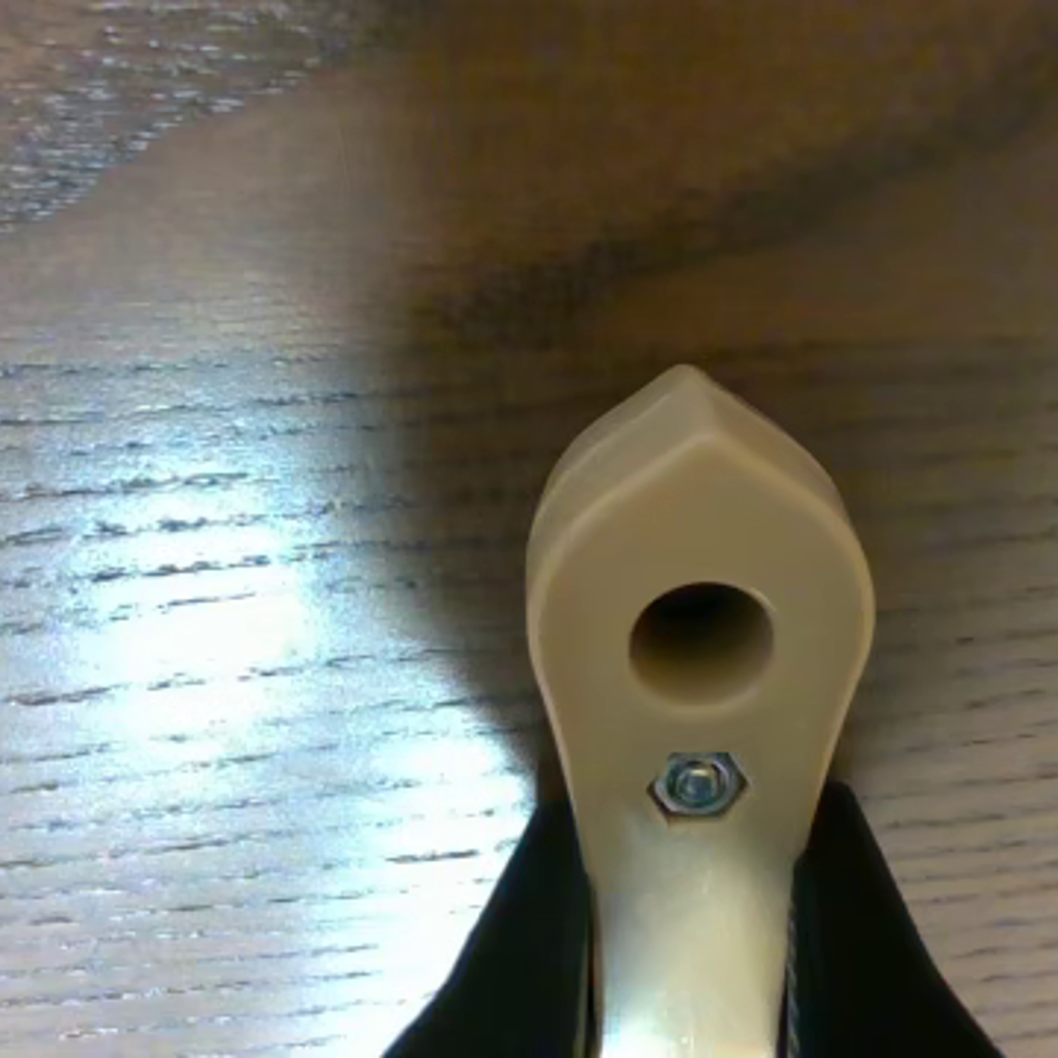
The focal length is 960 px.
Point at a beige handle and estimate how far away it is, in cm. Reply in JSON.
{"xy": [700, 689], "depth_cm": 7.4}
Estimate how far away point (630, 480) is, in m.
0.067
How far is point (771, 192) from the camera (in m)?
0.070
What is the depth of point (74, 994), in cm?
10.2
